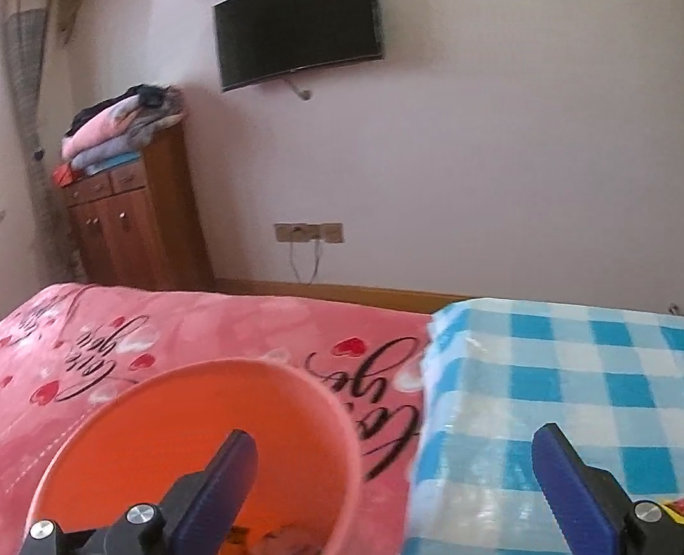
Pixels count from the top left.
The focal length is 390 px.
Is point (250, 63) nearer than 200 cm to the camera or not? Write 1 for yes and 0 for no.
1
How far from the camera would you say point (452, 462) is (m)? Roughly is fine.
0.30
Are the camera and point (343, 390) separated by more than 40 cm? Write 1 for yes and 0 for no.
1
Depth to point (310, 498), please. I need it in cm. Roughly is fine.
27
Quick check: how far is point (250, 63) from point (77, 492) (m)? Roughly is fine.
1.65
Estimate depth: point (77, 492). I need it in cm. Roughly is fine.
19
